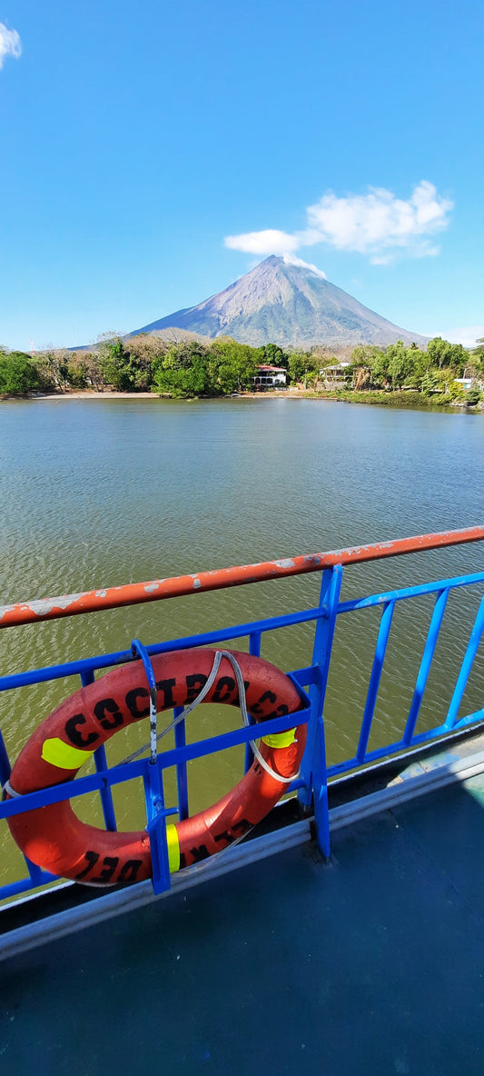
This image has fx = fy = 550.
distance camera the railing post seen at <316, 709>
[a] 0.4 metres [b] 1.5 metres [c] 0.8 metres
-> [b] 1.5 metres
